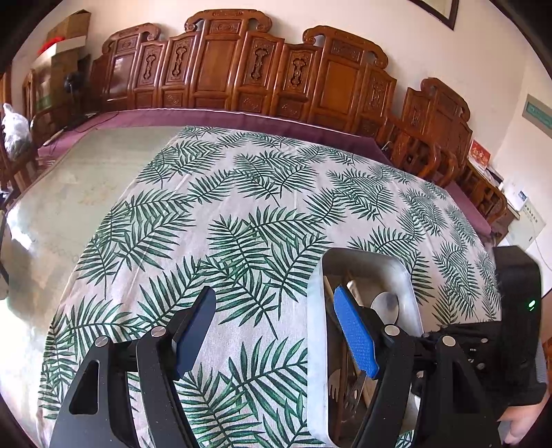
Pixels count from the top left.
The distance between the camera and pixel (446, 206) comes out to 529 mm.
Pixel (206, 207) lies at a distance from pixel (374, 258) of about 249 mm.
Between pixel (163, 300) and pixel (151, 385), the distance is 176 mm.
In camera coordinates, pixel (374, 258) has a depth of 240 mm.
